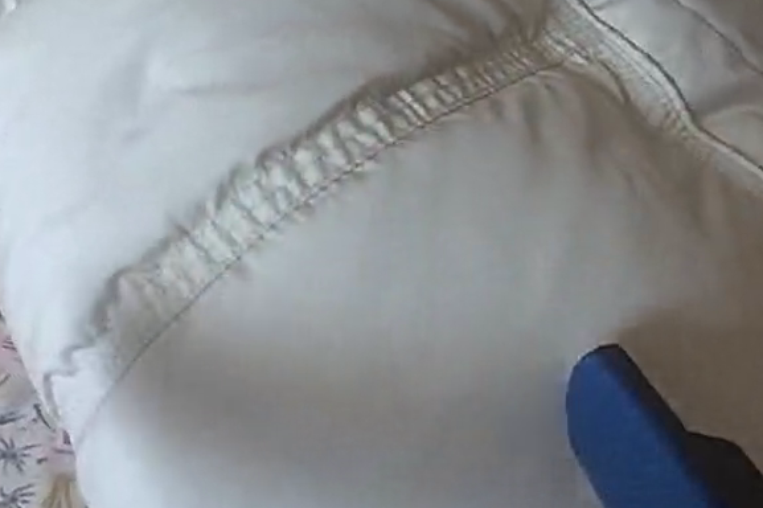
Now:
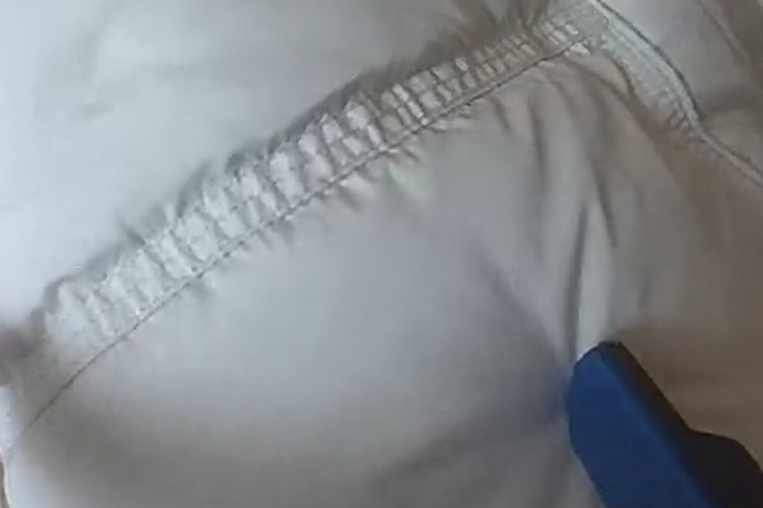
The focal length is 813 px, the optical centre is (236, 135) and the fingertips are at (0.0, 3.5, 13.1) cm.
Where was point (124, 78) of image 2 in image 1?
[165, 100]
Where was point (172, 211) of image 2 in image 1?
[212, 204]
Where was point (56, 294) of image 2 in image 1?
[116, 286]
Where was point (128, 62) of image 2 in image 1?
[168, 86]
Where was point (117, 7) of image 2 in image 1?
[155, 41]
